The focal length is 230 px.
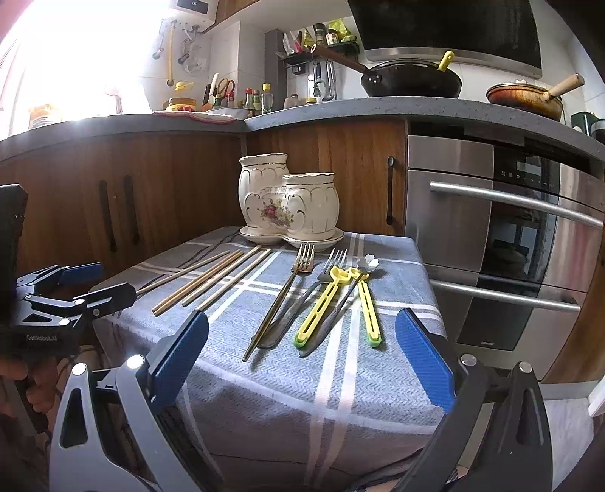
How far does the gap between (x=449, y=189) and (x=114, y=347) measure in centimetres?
59.0

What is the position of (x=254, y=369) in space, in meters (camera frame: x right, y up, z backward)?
(-0.031, -0.083, -0.142)

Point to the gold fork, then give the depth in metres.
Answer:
[281,299], 0.217 metres

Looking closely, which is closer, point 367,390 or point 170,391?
point 170,391

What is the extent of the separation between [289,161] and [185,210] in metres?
0.302

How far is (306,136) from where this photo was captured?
0.547 m

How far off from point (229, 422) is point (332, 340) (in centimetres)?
9.9

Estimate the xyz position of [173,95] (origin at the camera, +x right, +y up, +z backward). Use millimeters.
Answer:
(-625, 755, -843)

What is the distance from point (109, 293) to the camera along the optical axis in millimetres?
121

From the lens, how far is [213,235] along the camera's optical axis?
0.472 m

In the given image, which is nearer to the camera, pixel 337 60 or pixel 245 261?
pixel 245 261

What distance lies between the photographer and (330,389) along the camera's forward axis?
125mm

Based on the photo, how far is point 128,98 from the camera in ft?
1.885

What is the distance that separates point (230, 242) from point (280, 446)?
1.150ft

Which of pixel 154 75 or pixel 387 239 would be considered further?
pixel 154 75

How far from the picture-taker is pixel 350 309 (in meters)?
0.210

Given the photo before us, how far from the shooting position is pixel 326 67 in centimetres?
89.2

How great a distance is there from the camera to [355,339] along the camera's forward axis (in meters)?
0.169
